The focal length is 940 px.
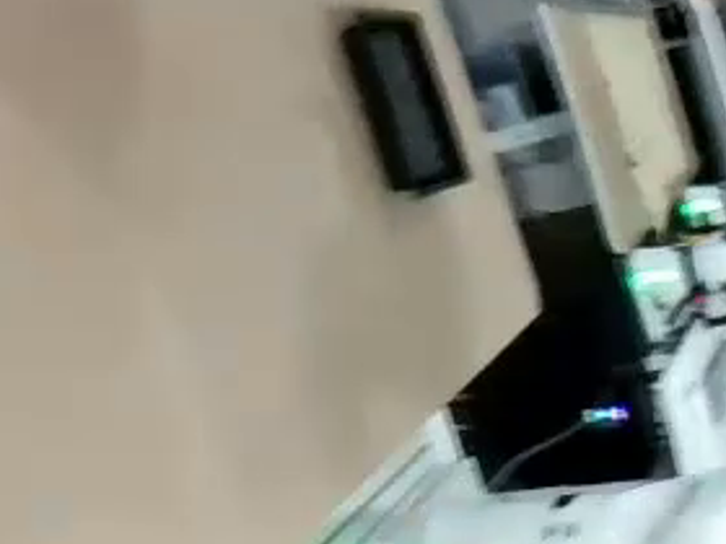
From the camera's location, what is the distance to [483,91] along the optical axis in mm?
2231

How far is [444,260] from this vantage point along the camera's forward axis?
3.161 ft

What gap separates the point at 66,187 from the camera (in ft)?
1.843

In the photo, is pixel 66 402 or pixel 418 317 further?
pixel 418 317

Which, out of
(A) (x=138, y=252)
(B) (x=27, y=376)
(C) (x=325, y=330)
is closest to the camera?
(B) (x=27, y=376)

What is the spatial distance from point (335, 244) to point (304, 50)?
182mm

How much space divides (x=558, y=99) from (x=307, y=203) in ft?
5.205

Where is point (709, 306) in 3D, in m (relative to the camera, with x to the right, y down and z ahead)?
(0.917, 0.078, 2.383)

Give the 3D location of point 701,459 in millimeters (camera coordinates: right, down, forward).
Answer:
(831, 446, 2170)

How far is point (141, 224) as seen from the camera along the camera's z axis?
2.007 feet

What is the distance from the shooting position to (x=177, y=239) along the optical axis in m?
0.639

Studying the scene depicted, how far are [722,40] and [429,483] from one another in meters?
3.880

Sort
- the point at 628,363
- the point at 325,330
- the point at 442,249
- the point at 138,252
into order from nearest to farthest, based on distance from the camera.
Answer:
the point at 138,252 → the point at 325,330 → the point at 442,249 → the point at 628,363

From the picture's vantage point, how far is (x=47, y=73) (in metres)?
0.569

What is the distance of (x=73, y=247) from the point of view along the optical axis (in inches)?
21.94

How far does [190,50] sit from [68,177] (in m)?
0.175

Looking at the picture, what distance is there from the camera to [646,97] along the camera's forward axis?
8.281 feet

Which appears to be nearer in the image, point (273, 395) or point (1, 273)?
point (1, 273)

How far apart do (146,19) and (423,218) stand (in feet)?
1.259

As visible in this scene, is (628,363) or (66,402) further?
(628,363)

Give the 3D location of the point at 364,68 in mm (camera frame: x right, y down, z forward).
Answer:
(1, -195, 887)

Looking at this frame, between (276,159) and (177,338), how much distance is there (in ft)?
0.669

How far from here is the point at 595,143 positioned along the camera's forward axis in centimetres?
201.5
